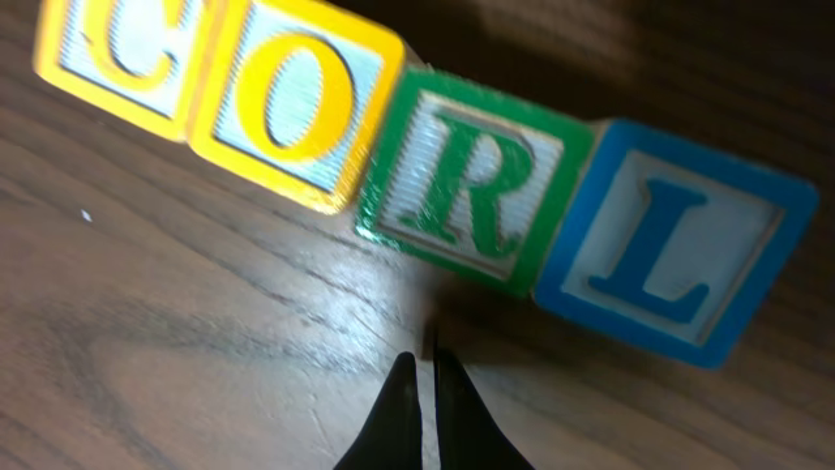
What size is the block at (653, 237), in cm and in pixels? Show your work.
Real span ≈ 3.0 cm
Edges: (573, 205), (770, 284)
Span in pixels = √((770 − 573)² + (284 − 205)²) = 212 px
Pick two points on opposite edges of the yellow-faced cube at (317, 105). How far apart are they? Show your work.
Real span ≈ 2.9 cm
Edges: (211, 64), (376, 128)
Span in pixels = √((376 − 211)² + (128 − 64)²) = 177 px
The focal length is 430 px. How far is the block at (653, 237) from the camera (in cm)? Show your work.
Depth = focal length × real span / span in pixels = 430 × 3.0 / 212 = 6.1 cm
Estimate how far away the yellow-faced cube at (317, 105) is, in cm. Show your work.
Depth = focal length × real span / span in pixels = 430 × 2.9 / 177 = 7.0 cm
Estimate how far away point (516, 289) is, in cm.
6.7
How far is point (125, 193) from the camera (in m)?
0.110
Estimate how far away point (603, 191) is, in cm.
6.2
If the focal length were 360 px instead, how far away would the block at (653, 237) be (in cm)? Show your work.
Depth = focal length × real span / span in pixels = 360 × 3.0 / 212 = 5.1 cm
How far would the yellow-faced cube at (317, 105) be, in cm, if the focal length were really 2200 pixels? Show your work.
Depth = focal length × real span / span in pixels = 2200 × 2.9 / 177 = 36.0 cm
